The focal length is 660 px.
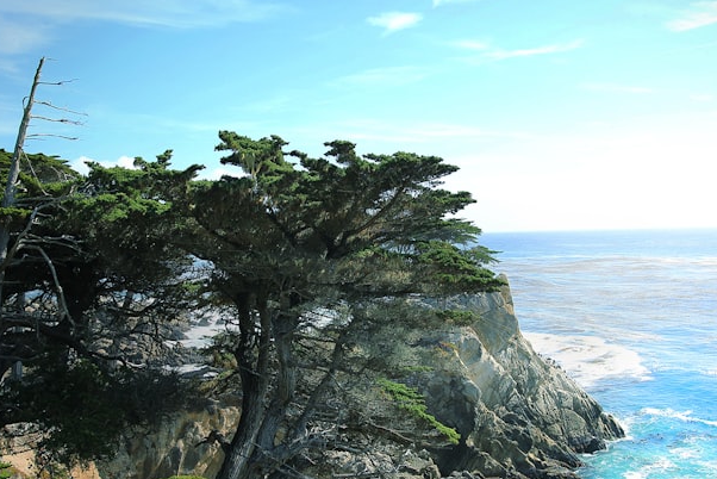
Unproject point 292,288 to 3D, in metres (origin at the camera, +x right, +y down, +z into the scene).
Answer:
(-1.02, 0.78, 10.39)

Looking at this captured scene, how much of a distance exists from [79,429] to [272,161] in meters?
5.10

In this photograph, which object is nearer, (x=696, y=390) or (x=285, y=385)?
(x=285, y=385)

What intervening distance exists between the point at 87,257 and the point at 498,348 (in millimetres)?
23873

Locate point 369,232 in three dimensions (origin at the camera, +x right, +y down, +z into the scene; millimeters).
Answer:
(213, -109, 11782)

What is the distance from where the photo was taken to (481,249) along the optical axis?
12.5 meters

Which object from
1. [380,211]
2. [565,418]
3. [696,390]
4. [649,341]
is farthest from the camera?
[649,341]

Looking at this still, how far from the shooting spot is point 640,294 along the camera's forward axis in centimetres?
7808

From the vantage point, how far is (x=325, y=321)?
12.0m

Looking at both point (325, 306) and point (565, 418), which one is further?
point (565, 418)

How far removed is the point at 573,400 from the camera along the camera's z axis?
31.1 meters

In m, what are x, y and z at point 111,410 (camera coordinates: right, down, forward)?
(-3.30, 2.30, 8.97)

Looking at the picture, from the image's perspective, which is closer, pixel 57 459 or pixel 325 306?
pixel 57 459

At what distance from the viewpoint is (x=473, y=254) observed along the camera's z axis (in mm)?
12058

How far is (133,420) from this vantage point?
985 centimetres

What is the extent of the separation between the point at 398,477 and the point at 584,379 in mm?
23103

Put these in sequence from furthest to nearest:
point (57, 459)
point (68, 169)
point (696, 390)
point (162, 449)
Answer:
point (696, 390), point (162, 449), point (68, 169), point (57, 459)

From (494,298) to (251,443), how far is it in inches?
911

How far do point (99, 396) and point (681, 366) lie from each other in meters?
42.2

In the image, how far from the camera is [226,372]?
12554 millimetres

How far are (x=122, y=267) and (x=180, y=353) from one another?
207cm

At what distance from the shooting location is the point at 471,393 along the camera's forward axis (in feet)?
83.6

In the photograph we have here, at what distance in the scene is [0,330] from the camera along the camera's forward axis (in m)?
9.77
